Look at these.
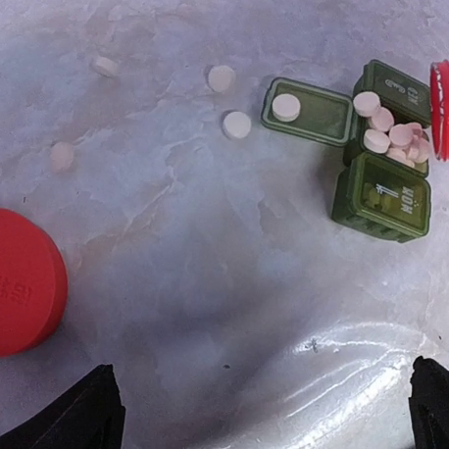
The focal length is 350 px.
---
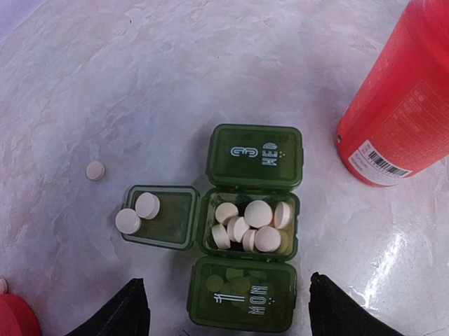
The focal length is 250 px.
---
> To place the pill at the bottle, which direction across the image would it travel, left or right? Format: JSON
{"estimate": "right"}
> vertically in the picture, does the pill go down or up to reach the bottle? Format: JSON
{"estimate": "up"}
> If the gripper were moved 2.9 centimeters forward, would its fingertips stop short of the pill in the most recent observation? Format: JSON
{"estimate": false}
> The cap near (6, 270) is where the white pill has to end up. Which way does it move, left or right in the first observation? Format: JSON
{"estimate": "left"}
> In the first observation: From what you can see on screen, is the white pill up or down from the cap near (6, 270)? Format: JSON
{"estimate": "up"}
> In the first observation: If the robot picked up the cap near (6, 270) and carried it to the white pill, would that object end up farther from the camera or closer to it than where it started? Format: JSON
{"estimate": "farther"}
